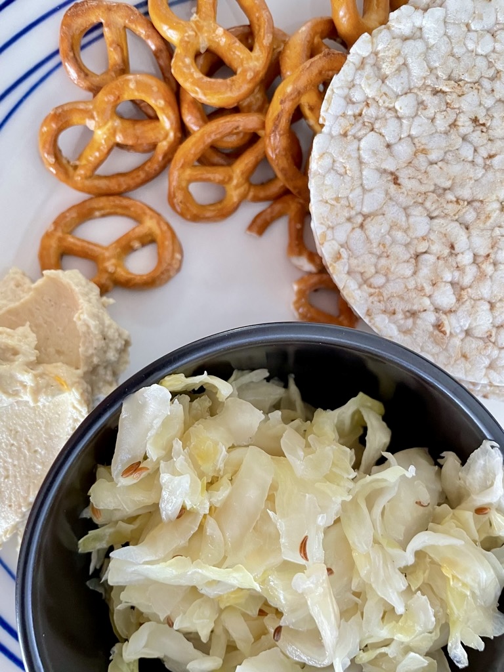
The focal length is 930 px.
From the lens, the mini pretzel at pixel [287, 111] is about 28.6 cm away.
The z-distance from the camera to the spot at [126, 117] is 30.4 cm.
The estimated depth of the spot at [420, 442] from the camera is 26.7 cm.
